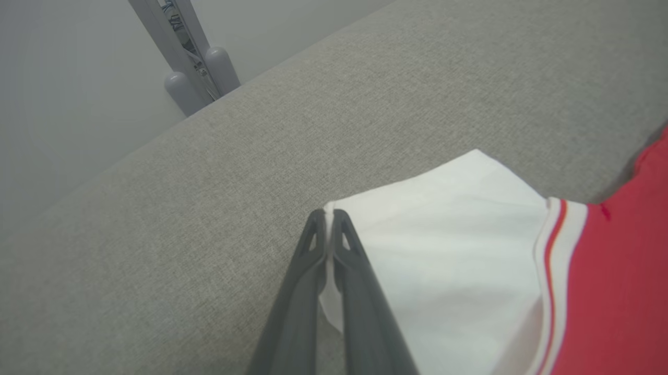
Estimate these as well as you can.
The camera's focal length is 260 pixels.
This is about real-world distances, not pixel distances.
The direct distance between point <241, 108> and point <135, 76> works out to 29cm.
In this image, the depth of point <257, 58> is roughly 48cm.
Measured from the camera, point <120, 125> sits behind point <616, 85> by 17cm.
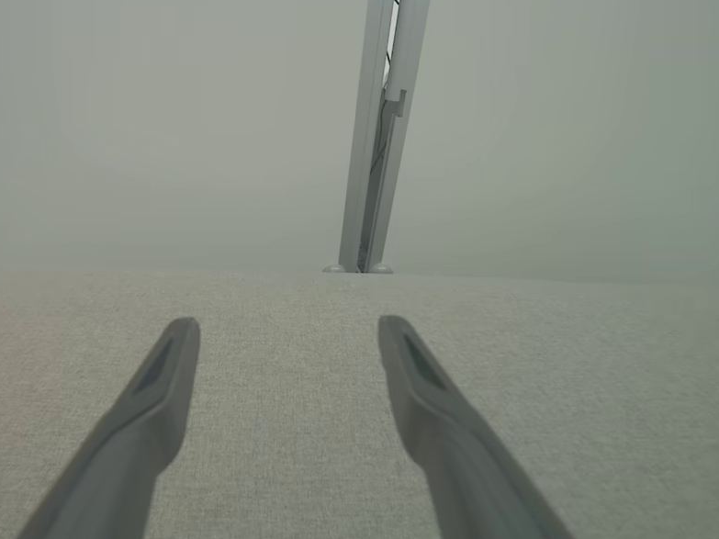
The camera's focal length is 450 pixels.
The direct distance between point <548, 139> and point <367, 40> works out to 29cm.
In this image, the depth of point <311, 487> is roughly 20cm.
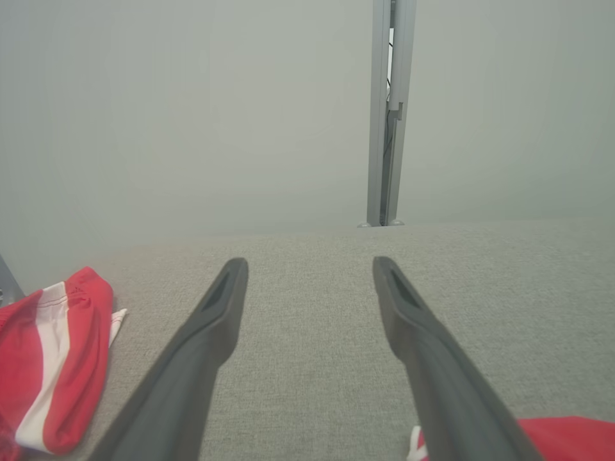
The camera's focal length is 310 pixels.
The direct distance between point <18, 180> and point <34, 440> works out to 76cm.
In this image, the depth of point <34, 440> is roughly 17cm.
